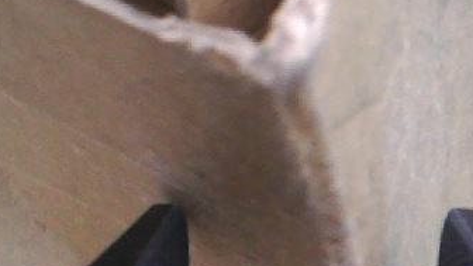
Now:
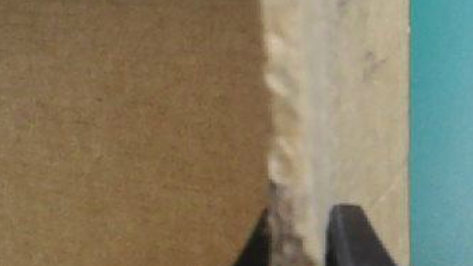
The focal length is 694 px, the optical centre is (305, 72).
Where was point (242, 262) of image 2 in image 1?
on the gripper
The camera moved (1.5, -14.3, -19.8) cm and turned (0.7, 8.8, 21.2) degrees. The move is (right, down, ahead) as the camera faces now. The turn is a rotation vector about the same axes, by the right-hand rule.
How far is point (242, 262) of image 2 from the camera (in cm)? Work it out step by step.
In image 1: it moves with the camera, so can't triangulate
Estimated depth ≈ 9.7 cm
